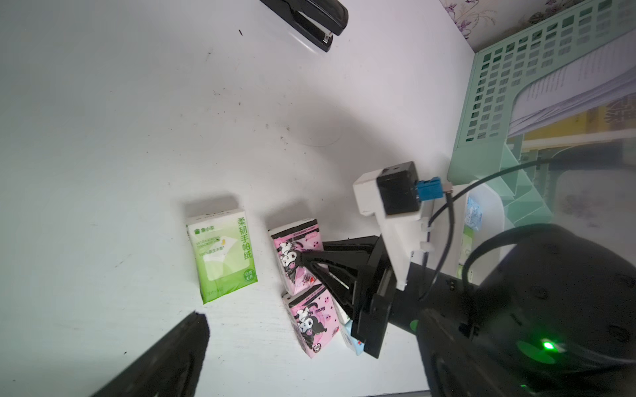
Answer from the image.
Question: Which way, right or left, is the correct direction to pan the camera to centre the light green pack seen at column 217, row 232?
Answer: left

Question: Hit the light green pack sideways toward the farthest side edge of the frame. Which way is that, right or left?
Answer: right

